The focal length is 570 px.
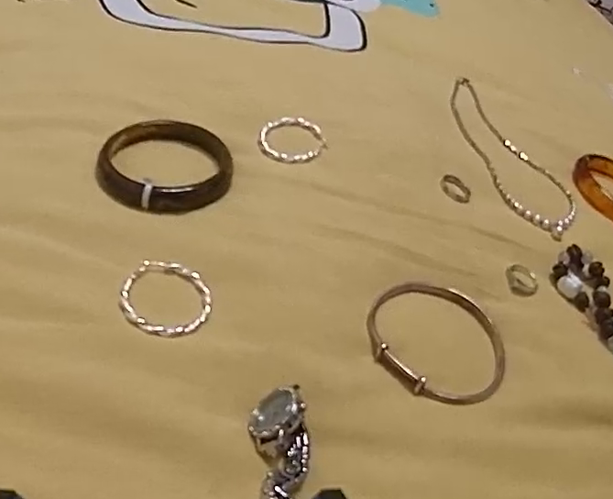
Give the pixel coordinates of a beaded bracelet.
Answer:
(598, 308)

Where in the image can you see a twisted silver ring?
(168, 299)

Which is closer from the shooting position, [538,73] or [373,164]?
[373,164]

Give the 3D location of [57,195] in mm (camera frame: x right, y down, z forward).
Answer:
(-128, -31, 275)

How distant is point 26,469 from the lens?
170 mm

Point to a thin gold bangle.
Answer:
[438,342]

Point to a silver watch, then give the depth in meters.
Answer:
[282, 460], 0.195 meters

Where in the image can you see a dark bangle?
(165,166)

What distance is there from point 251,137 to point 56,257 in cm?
14.4

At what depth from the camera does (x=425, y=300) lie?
0.268 m

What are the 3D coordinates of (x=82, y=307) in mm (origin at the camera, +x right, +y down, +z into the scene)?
(-95, 24, 227)

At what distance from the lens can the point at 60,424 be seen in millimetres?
186

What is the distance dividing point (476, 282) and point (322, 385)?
0.109 metres

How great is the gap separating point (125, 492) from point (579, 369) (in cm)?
21.8

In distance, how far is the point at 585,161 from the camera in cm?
38.9

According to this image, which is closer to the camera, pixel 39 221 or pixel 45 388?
pixel 45 388

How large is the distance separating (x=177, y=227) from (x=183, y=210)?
0.013 meters

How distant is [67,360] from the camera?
207mm

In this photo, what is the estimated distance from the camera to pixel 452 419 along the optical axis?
0.222m

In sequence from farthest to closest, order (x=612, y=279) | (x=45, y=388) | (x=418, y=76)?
(x=418, y=76)
(x=612, y=279)
(x=45, y=388)

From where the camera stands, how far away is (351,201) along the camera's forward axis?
1.013 ft

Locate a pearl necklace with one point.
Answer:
[511,161]

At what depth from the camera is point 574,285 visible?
29.6 cm
